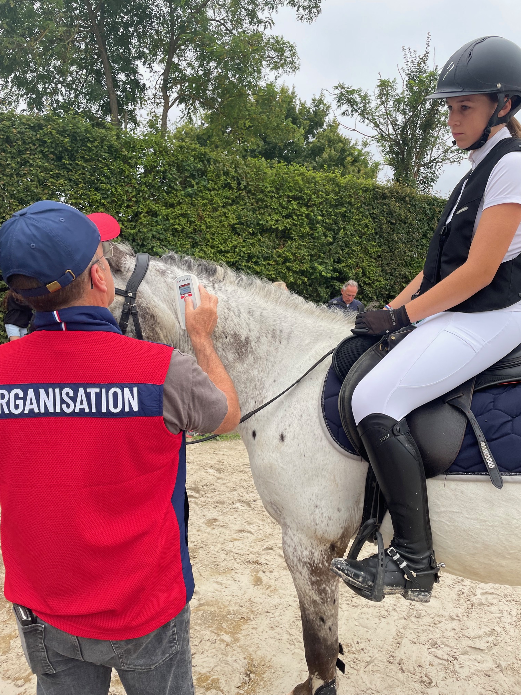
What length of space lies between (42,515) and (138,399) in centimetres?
40

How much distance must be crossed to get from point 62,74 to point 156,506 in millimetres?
14329

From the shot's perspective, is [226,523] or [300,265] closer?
[226,523]

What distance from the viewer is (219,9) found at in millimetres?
12070

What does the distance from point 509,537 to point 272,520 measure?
284cm

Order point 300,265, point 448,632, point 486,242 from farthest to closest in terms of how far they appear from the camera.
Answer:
point 300,265, point 448,632, point 486,242

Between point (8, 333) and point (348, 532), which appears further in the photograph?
point (8, 333)

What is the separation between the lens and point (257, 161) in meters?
8.62

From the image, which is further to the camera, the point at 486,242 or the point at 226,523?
the point at 226,523

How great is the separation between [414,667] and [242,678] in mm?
1044

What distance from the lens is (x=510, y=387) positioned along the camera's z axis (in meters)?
1.81

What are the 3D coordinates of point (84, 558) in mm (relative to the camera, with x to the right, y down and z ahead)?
(-461, 551, 1145)

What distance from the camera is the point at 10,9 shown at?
10.7 metres

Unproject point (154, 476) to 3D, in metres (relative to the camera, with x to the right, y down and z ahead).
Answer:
(-0.29, 0.35, 1.20)

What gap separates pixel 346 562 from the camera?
1835mm

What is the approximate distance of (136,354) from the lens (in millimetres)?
1161

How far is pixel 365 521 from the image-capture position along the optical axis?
1956mm

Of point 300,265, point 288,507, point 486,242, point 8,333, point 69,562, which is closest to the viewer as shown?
point 69,562

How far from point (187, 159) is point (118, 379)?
7.47 meters

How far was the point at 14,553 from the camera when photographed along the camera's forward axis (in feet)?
4.06

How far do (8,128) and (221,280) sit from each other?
6027mm

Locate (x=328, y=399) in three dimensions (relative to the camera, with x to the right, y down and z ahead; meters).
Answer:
(0.31, 0.23, 1.99)

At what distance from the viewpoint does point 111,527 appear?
116cm
